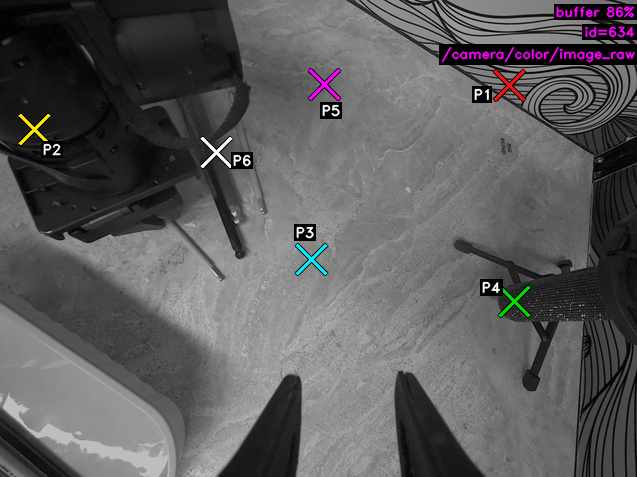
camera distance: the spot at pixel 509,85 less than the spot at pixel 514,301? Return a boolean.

false

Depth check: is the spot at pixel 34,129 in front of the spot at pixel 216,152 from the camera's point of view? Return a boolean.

true

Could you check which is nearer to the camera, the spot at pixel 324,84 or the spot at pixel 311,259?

the spot at pixel 311,259

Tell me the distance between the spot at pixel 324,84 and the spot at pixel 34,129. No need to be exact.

320 mm

